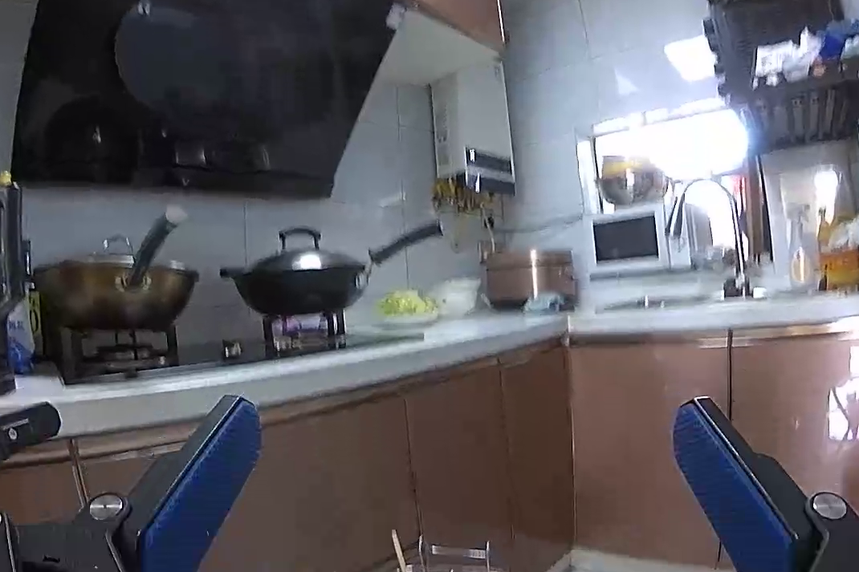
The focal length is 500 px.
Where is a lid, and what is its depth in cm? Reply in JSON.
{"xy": [535, 257], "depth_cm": 171.4}
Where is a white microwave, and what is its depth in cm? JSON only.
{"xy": [628, 239], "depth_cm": 175.4}
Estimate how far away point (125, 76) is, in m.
0.700
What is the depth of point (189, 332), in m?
1.080
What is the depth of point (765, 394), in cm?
98.6
